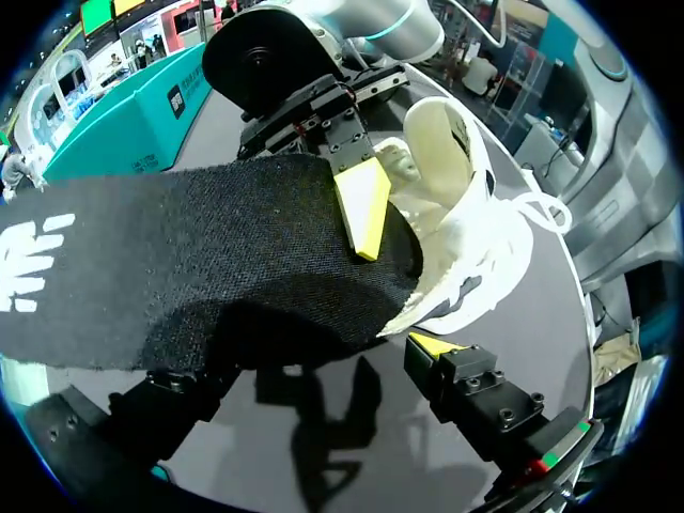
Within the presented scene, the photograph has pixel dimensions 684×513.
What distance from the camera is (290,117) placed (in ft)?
0.385

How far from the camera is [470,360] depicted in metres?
0.062

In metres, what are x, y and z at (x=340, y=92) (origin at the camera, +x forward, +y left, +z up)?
(0.099, -0.003, 0.088)

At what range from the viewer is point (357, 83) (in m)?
0.106

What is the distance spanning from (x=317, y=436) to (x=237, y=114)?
467mm

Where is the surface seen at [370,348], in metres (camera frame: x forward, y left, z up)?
(0.176, -0.029, -0.077)

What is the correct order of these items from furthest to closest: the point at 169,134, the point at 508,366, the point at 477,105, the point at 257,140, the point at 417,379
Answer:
the point at 477,105
the point at 169,134
the point at 508,366
the point at 257,140
the point at 417,379

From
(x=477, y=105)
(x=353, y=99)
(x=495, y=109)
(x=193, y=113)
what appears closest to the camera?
(x=353, y=99)

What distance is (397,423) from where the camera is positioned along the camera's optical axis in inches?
5.79

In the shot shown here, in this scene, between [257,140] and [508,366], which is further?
[508,366]

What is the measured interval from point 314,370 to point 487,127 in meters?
2.578

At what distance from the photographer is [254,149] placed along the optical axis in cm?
13.4

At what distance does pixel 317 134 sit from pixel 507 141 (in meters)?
2.157

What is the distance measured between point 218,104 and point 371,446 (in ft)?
1.927

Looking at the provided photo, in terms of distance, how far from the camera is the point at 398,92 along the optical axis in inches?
15.61

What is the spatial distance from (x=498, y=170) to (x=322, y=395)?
424 millimetres

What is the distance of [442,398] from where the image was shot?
6.3 centimetres

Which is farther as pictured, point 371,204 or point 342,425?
point 342,425

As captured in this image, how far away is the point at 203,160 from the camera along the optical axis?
265mm

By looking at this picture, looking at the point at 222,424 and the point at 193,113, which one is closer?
the point at 222,424

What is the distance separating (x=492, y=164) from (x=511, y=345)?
306mm

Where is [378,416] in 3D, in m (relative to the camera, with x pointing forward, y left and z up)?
(0.150, -0.036, -0.132)

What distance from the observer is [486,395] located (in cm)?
4.8
